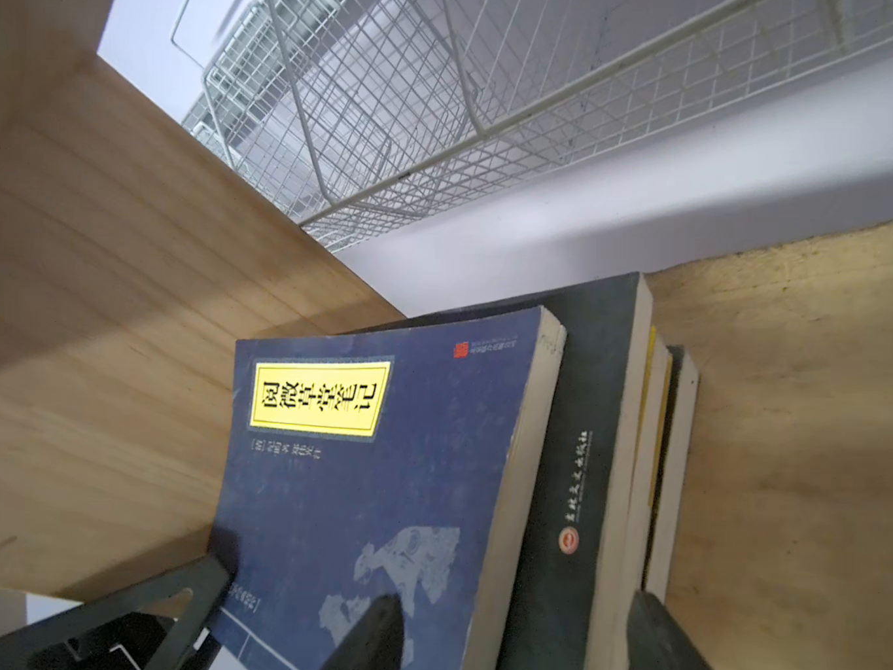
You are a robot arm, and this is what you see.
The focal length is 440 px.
With left and right reversed by mistake, which of the black book at (x=579, y=463) or the yellow label at (x=320, y=400) would be picked as 'the one on the left'?
A: the yellow label B: the black book
B
If the black book at (x=579, y=463) were stacked directly on top of the yellow label at (x=320, y=400), which way would the black book at (x=579, y=463) have to shift sideways in the image: right or left?
A: right B: left
B
Does reaching the yellow label at (x=320, y=400) with the camera take a longer move than reaching the black book at (x=579, y=463)?
A: no B: yes
B
